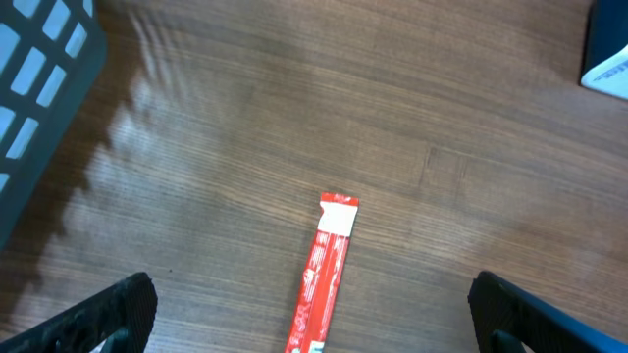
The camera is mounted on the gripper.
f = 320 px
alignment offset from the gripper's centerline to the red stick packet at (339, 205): right by 0.02 m, down by 0.06 m
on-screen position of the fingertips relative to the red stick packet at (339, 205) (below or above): below
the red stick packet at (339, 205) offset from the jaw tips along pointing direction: 0.15 m
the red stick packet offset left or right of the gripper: right by 0.02 m
